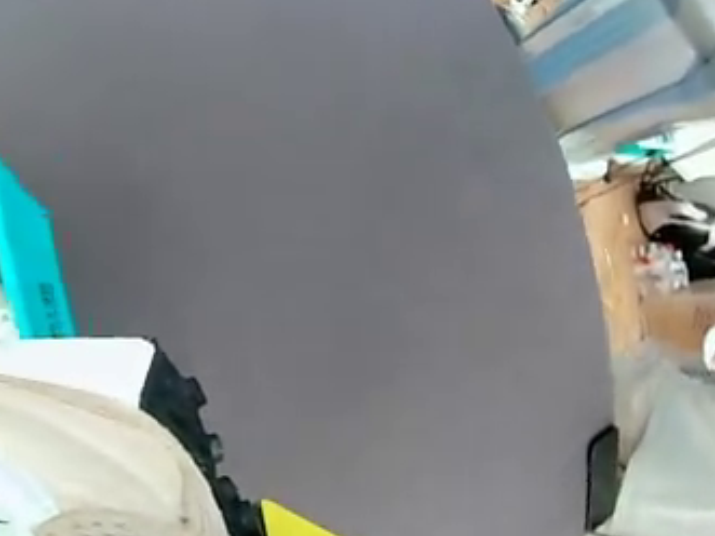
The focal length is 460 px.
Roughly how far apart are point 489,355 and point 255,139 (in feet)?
1.10

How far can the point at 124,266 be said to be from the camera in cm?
34.9

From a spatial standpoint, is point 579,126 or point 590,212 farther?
point 590,212

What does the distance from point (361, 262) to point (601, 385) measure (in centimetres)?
42.4

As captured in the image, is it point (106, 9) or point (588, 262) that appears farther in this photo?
point (588, 262)

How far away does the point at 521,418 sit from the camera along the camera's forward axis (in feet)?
1.68

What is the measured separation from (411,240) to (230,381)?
22.8 centimetres

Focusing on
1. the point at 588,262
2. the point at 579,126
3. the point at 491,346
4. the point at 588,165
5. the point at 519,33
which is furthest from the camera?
the point at 588,165

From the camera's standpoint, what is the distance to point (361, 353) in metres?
0.43

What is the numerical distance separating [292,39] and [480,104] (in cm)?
24.5

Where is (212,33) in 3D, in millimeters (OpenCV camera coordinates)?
(-131, -247, 413)

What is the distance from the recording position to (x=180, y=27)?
1.313ft

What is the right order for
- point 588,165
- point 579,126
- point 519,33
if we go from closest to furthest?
1. point 579,126
2. point 519,33
3. point 588,165

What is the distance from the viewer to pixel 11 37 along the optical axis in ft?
1.06

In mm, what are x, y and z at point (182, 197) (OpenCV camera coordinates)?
(-150, -64, 378)

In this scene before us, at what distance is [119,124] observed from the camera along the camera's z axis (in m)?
0.36

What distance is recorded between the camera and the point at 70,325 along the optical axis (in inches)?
12.22

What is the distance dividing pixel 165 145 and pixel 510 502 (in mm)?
555

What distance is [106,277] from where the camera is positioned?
34.1 centimetres

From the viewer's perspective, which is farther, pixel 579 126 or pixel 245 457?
pixel 579 126

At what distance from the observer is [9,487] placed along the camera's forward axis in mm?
46

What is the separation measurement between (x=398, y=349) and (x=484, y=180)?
229mm

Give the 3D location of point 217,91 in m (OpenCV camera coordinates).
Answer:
(-0.125, -0.174, 0.406)
